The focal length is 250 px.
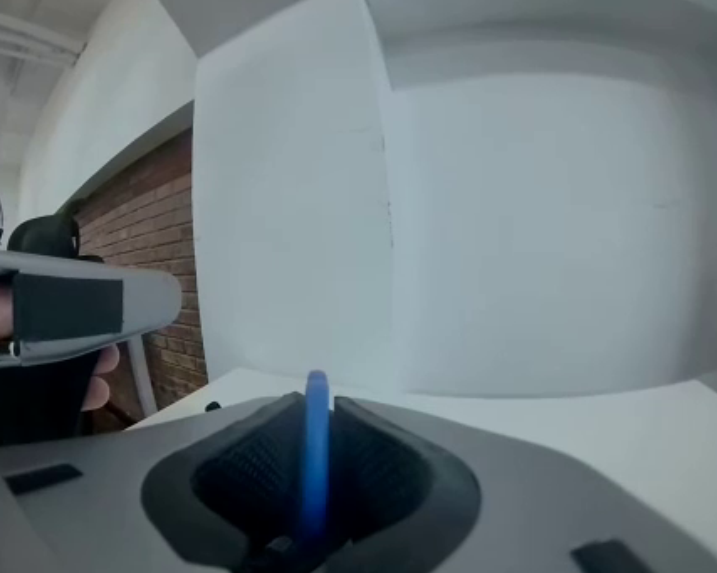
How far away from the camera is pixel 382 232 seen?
0.337 m

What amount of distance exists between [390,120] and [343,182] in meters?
0.169

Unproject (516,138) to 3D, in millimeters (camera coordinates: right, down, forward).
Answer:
(319, -283, 420)

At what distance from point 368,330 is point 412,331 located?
20.0cm

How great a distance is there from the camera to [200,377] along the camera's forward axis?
30.74 inches

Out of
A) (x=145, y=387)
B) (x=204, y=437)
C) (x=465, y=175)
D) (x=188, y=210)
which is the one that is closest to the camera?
(x=204, y=437)

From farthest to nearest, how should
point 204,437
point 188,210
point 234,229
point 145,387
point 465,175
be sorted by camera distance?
1. point 145,387
2. point 188,210
3. point 465,175
4. point 234,229
5. point 204,437

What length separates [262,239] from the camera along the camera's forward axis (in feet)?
1.302

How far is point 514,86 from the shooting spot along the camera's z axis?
398 millimetres

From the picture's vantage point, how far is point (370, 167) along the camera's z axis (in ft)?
1.078

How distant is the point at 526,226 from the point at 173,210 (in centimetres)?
101.8

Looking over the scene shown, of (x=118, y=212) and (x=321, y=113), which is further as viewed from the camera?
(x=118, y=212)

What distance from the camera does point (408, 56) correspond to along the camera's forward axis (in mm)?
441

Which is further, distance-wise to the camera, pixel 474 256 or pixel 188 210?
pixel 188 210

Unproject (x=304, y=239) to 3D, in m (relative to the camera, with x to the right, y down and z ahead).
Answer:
(-0.081, -0.071, 0.373)

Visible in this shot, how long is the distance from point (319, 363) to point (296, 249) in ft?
0.607

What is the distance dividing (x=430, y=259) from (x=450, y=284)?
64mm

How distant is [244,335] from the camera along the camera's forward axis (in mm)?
438

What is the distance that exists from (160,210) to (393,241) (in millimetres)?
903

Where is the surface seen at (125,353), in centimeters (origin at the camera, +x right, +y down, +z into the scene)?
(-111.6, 35.0, 91.3)

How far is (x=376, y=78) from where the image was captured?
1.053ft

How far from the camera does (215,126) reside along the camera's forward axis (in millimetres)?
401

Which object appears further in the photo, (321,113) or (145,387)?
(145,387)
